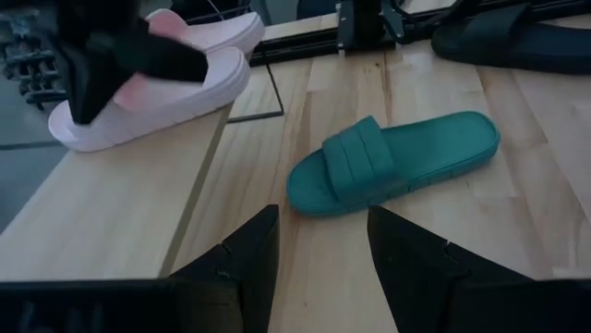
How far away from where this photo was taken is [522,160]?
0.35 m

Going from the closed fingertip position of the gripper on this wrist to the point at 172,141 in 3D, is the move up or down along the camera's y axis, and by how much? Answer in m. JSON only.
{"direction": "up", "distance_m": 0.048}

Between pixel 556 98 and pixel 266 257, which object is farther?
pixel 556 98

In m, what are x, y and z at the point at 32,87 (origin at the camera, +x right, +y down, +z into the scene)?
(-2.367, -0.729, 2.642)

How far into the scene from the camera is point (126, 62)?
20.2 cm

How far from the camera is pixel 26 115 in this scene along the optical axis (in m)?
2.86

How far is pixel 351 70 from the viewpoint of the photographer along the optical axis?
0.56m

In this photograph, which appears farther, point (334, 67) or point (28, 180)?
point (28, 180)

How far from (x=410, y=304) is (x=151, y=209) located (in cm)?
23.3

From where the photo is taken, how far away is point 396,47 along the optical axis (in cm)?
57.0

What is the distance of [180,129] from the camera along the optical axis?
1.034ft

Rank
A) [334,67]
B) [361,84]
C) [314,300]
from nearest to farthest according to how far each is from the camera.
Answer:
[314,300] < [361,84] < [334,67]

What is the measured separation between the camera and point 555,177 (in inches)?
12.98

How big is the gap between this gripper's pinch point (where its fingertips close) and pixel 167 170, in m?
0.21

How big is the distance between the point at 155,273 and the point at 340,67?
48.7cm

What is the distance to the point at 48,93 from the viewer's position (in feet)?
8.70

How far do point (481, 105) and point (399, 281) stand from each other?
0.43 metres

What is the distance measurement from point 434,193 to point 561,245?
0.12 m

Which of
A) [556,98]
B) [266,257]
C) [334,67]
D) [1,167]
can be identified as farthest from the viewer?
[1,167]

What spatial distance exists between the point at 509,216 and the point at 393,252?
1.003ft

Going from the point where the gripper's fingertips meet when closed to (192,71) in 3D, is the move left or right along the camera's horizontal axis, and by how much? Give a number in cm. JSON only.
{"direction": "left", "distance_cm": 9.1}

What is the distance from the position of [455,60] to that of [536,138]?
0.20 metres

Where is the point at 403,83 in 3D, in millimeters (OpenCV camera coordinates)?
(176, -143, 498)

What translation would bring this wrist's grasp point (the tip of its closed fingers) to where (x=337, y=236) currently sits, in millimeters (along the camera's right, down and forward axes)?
(37, 60, 242)

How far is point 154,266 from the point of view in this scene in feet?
0.70

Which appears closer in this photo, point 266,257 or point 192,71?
point 266,257

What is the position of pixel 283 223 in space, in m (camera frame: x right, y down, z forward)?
(-0.019, 0.069, 0.381)
